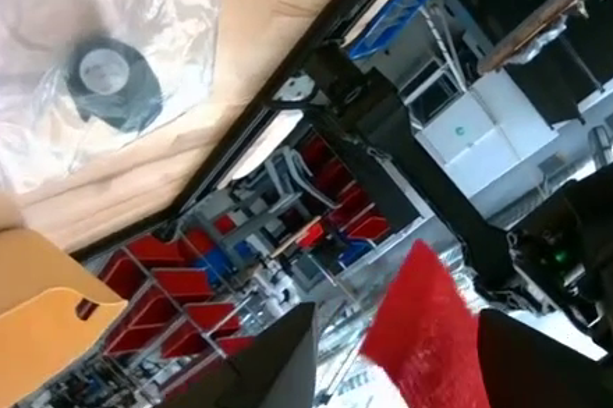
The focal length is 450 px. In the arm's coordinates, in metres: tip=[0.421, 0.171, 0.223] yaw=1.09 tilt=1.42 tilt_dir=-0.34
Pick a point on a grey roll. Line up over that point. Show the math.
Grey roll: pixel (112, 77)
Where the gripper would land: above the image
Gap right in the image ≈ -0.063 m
Gap up in the image ≈ -0.255 m
Image right, in the arm's axes = (cos(yaw), sin(yaw)) = (cos(1.09), sin(1.09)) = (0.462, 0.887)
Image up, in the arm's axes = (-sin(yaw), cos(yaw)) = (-0.887, 0.462)
Move = gap right × image right + gap up × image up = -0.063 × (0.462, 0.887) + (-0.255) × (-0.887, 0.462) = (0.197, -0.174) m
Target = tip + move = (0.421, 0.171) + (0.197, -0.174) = (0.618, -0.003) m
Length of the move = √(0.197² + (-0.174)²) = 0.263 m
Lined up to begin with (within 0.02 m)? 0.263 ≥ 0.02, so no
